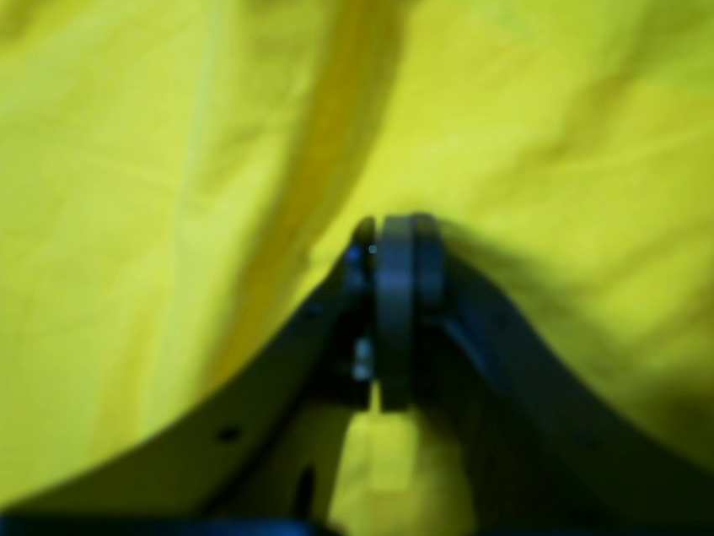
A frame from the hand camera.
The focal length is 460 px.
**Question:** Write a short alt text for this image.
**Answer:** A dark robotic gripper in front of wrinkled yellow fabric.

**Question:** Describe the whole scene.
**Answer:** A dark gripper reaches in from the bottom of the view, with its fingers together near the middle. Behind it, wrinkled yellow fabric fills the rest of the frame, with a darker fold running down the left of centre.

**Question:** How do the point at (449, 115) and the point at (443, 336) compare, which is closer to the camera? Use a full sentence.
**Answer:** Comparing the point at (449, 115) with the point at (443, 336), the nearer to the camera is the point at (443, 336).

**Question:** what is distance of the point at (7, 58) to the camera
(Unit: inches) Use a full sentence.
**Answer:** The estimated depth of the point at (7, 58) from the camera is 6.8 inches.

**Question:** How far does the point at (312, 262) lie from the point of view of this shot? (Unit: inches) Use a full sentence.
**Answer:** The estimated depth of the point at (312, 262) from the camera is 5.6 inches.

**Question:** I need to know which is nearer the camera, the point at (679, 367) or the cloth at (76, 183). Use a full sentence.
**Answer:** Comparing the point at (679, 367) and the cloth at (76, 183), the smaller distance from the camera belongs to the point at (679, 367).

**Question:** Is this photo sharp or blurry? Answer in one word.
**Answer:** Blurry

